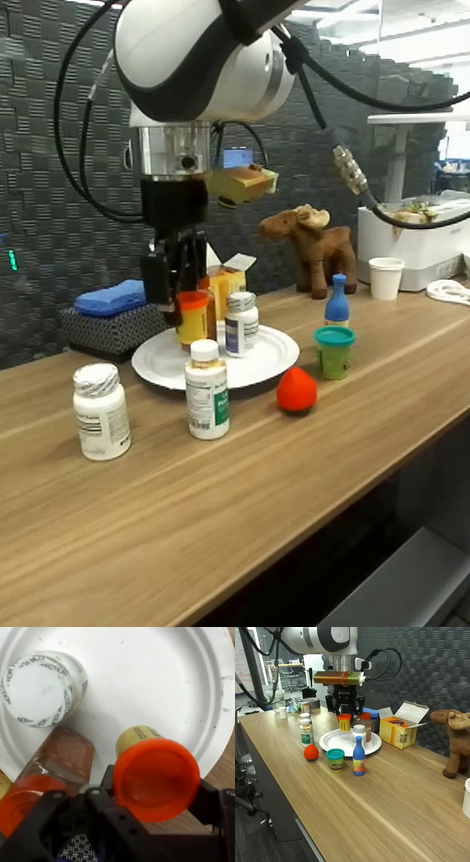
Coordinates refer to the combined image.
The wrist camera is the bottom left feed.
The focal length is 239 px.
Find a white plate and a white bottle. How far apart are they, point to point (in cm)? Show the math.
White plate: pixel (141, 685), depth ≈ 21.3 cm
White bottle: pixel (37, 692), depth ≈ 13.1 cm
Offset across the image ≈ 7.5 cm
Depth offset = 21.3 − 13.1 = 8.2 cm
Total distance = √(offset across the image² + depth offset²) = √(7.5² + 8.2²) = 11.1 cm
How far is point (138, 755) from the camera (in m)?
0.133
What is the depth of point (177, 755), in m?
0.135
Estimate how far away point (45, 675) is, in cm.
12.8
